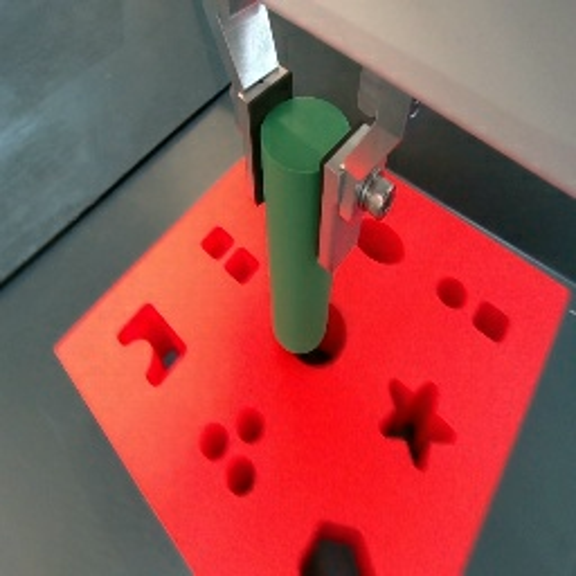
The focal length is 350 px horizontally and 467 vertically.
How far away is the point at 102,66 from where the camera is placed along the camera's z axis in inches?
13.44

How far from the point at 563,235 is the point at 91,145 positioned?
1.334 ft

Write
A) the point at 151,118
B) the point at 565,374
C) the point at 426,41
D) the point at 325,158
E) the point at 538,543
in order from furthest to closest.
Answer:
the point at 151,118, the point at 565,374, the point at 538,543, the point at 325,158, the point at 426,41

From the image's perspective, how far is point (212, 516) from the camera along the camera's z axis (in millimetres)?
168

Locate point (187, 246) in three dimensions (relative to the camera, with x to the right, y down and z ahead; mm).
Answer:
(-65, -22, 245)

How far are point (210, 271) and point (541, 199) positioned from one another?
0.25 meters

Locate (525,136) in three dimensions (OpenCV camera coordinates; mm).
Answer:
(45, -21, 64)

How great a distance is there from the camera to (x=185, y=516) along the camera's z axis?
169 millimetres

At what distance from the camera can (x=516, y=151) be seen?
66mm

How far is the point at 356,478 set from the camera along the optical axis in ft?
0.56

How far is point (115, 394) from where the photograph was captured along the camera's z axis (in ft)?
0.65

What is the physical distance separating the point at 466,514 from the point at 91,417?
9.30 inches

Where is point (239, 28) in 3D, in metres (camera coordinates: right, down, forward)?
(-0.014, -0.065, 0.116)

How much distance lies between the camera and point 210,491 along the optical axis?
0.17 metres

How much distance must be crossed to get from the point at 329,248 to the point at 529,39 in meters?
0.08

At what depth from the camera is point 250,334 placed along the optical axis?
211 mm

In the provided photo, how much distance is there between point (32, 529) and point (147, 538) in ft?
0.24

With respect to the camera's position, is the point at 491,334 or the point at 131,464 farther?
the point at 491,334

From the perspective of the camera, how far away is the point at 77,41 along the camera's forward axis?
0.33 meters

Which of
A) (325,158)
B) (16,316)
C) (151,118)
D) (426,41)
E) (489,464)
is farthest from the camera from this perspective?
(151,118)

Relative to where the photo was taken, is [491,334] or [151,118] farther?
[151,118]

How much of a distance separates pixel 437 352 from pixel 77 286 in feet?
0.91

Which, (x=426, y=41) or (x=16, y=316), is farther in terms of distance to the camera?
(x=16, y=316)
